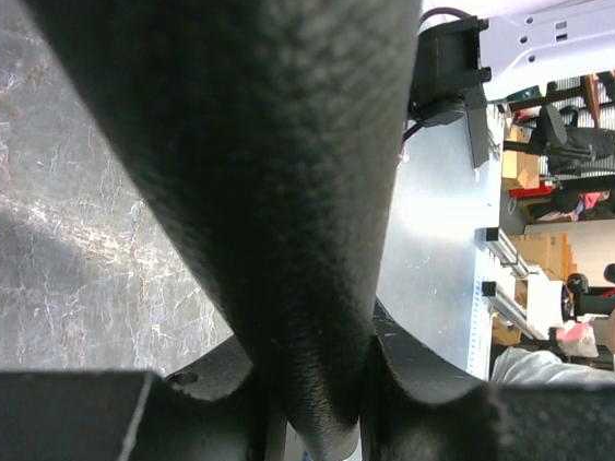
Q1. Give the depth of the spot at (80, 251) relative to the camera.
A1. 25.9 cm

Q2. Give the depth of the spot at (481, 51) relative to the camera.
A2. 39.1 cm

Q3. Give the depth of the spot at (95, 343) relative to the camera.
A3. 26.1 cm

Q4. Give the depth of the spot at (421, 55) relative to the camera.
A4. 41.9 cm

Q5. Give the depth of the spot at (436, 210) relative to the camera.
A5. 65.8 cm

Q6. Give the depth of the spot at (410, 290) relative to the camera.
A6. 57.5 cm

